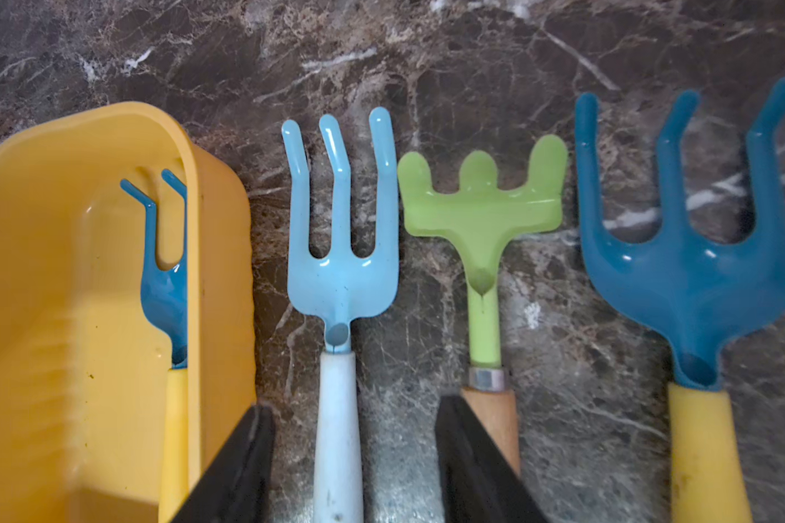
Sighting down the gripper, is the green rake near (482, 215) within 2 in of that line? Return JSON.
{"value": false}

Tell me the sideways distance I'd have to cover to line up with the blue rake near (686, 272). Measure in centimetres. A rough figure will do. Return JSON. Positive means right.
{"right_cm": 14}

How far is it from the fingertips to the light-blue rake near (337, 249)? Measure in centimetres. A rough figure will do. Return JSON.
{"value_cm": 11}

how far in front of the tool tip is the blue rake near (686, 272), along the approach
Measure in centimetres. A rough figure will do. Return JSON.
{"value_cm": 7}

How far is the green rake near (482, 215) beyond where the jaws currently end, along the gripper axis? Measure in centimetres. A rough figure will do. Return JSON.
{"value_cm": 10}

